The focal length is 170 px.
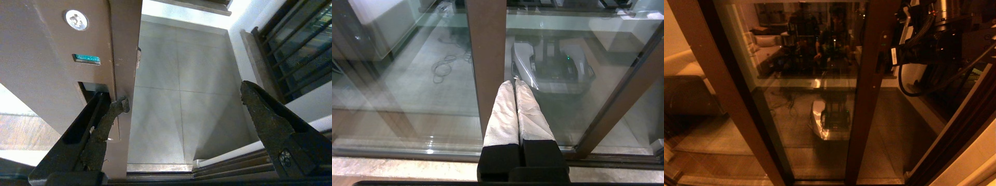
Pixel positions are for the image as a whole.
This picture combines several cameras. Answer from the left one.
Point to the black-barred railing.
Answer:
(293,46)

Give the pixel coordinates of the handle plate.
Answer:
[59,46]

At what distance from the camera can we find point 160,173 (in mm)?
1084

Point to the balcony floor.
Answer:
[181,90]
